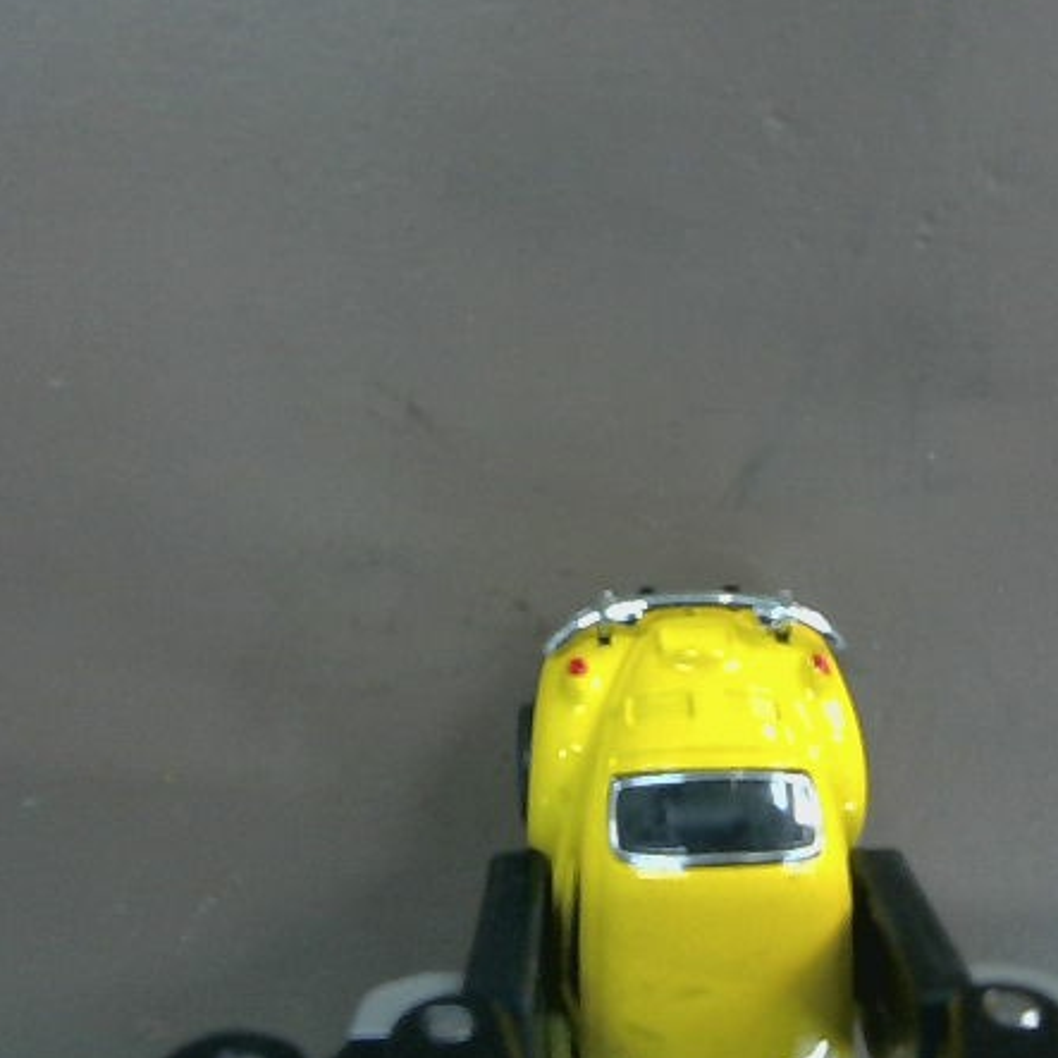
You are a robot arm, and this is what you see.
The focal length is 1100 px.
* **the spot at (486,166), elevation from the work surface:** 0 millimeters
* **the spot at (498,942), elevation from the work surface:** 45 millimeters
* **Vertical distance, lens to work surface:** 161 millimeters
